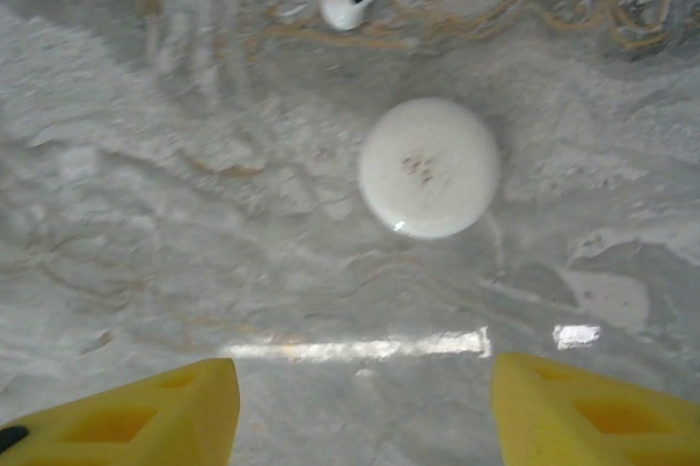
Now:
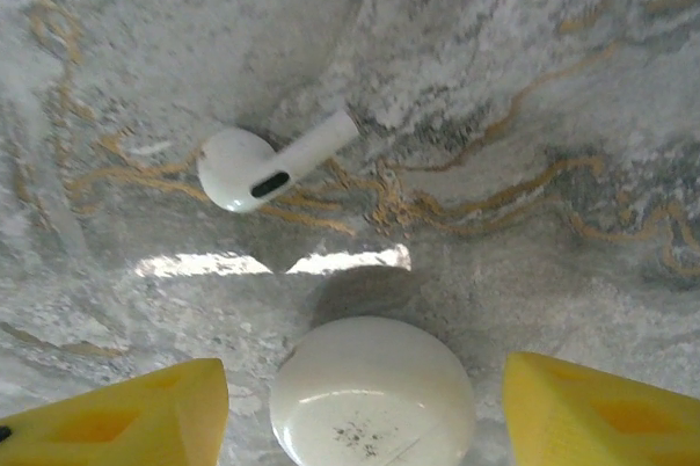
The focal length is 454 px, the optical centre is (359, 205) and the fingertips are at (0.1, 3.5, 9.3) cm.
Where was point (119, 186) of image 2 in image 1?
[273, 38]
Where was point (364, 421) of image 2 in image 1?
[421, 147]
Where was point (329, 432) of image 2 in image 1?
[396, 165]
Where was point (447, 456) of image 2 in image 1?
[482, 179]
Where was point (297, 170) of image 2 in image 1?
out of view
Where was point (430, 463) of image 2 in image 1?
[470, 184]
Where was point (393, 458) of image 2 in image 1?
[444, 181]
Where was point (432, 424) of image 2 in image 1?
[468, 146]
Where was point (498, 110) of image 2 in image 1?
out of view
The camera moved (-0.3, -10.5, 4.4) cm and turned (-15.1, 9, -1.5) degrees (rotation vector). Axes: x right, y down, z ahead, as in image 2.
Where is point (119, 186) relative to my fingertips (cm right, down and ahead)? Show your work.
Match in image 1: (273, 38)
Lens distortion: small
Corrected for the turn = (273, 38) rotated by (15.1, -9, 1.5) degrees = (183, -133)
Disparity in y = -133 − 186 = -319 px
Pixels from centre = -133 − 205 = -338 px
Depth = (focal length × move down − pixels from centre × move ahead) / disparity = (454 × (-10.5) − (-338) × 4.4) / (-319) = (-4767 − (-1487.2)) / (-319) = -3279.8 / (-319) = 10.3 cm
Right of the camera = (x − centre x) × depth / focal length = (119 − 359) × 10.3 / 454 = -5.4 cm
Down from the camera = (y − centre y) × depth / focal length = (186 − 205) × 10.3 / 454 = -0.4 cm
Offset = (right, down, depth) − fingertips = (-5.4, -0.4, 10.3) − (0.1, 3.5, 9.3) = (-5.5, -3.9, 1.0) cm
Between the fingers? no
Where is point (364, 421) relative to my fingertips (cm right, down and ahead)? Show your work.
Match in image 1: (421, 147)
Lens distortion: small
Corrected for the turn = (421, 147) rotated by (15.1, -9, 1.5) degrees = (354, 20)
Disparity in y = 20 − 421 = -401 px
Pixels from centre = 20 − 205 = -185 px
Depth = (focal length × move down − pixels from centre × move ahead) / disparity = (454 × (-10.5) − (-185) × 4.4) / (-401) = (-4767 − (-814)) / (-401) = -3953 / (-401) = 9.9 cm
Right of the camera = (x − centre x) × depth / focal length = (364 − 359) × 9.9 / 454 = 0.1 cm
Down from the camera = (y − centre y) × depth / focal length = (421 − 205) × 9.9 / 454 = 4.7 cm
Offset = (right, down, depth) − fingertips = (0.1, 4.7, 9.9) − (0.1, 3.5, 9.3) = (0.0, 1.2, 0.6) cm
Between the fingers? maybe
